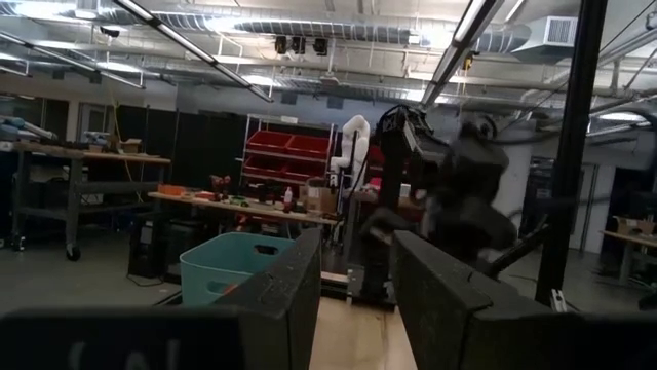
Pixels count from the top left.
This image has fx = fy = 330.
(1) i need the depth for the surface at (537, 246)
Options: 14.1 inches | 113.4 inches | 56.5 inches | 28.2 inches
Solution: 28.2 inches
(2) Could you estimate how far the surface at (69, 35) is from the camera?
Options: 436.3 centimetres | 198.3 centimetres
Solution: 436.3 centimetres
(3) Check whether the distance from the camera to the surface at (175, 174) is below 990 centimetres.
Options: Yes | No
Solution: Yes
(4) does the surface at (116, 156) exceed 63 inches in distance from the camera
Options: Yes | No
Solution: Yes
